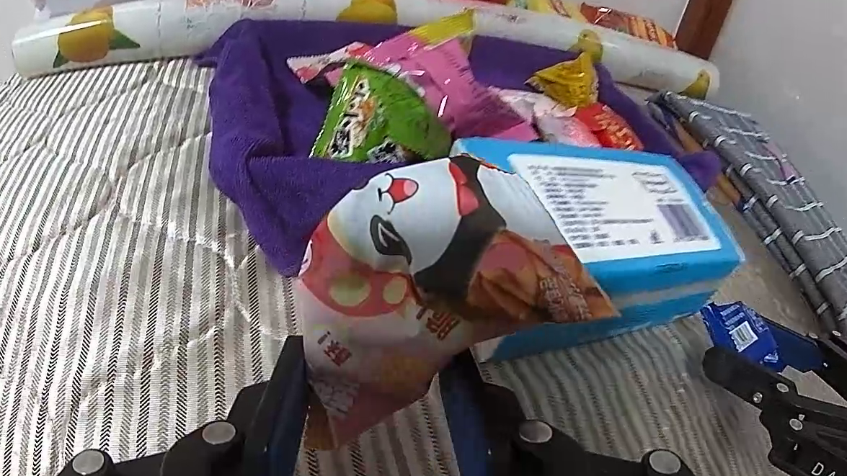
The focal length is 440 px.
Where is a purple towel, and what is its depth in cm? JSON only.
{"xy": [253, 126], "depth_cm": 22.2}
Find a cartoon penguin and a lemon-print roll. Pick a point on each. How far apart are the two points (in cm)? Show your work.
Cartoon penguin: pixel (419, 270), depth ≈ 9.1 cm
Lemon-print roll: pixel (166, 25), depth ≈ 30.7 cm
Offset across the image ≈ 25.6 cm
Depth offset = 30.7 - 9.1 = 21.6 cm
Straight-line distance = sqrt(offset across the image^2 + depth offset^2) = sqrt(25.6^2 + 21.6^2) = 33.5 cm
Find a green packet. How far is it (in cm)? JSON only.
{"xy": [375, 119], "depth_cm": 20.4}
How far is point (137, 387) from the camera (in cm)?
15.4
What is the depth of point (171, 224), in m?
0.216
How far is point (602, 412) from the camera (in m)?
0.173
